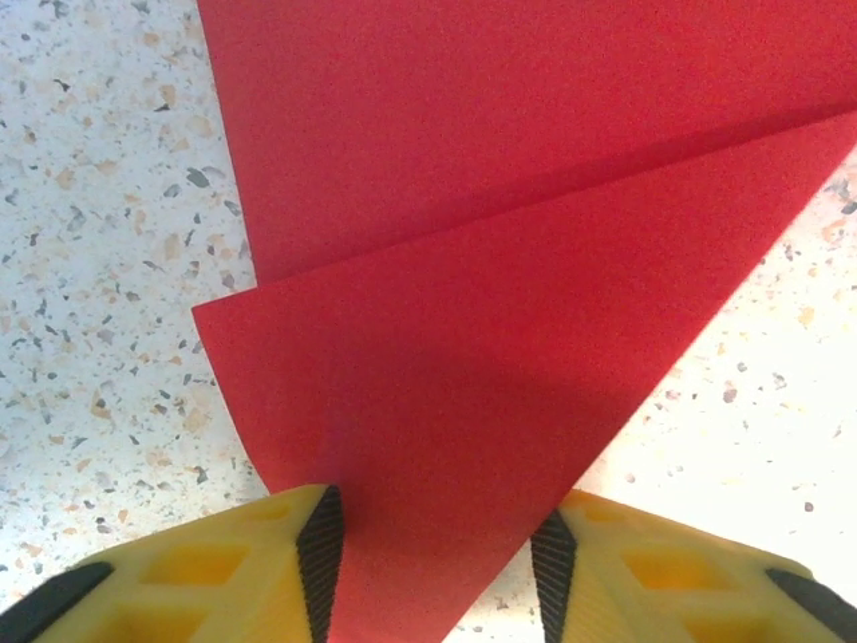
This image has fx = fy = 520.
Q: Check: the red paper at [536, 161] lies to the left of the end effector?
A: nope
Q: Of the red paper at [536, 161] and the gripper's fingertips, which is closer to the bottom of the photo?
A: The gripper's fingertips are closer to the bottom edge than the red paper at [536, 161].
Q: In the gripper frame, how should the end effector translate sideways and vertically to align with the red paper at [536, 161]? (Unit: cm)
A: Move the gripper 1.8 cm right and 5.5 cm up.
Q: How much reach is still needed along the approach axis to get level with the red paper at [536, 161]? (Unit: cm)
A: Close to 3.3 cm.
